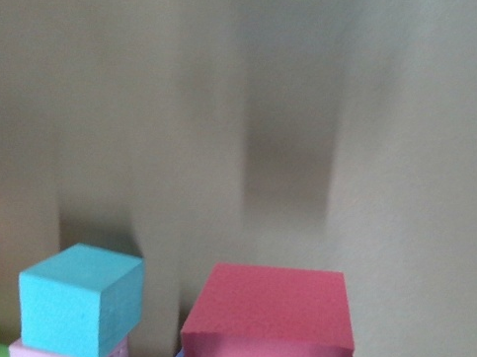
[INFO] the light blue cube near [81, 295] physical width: 9 centimeters
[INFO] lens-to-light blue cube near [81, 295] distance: 26 centimeters
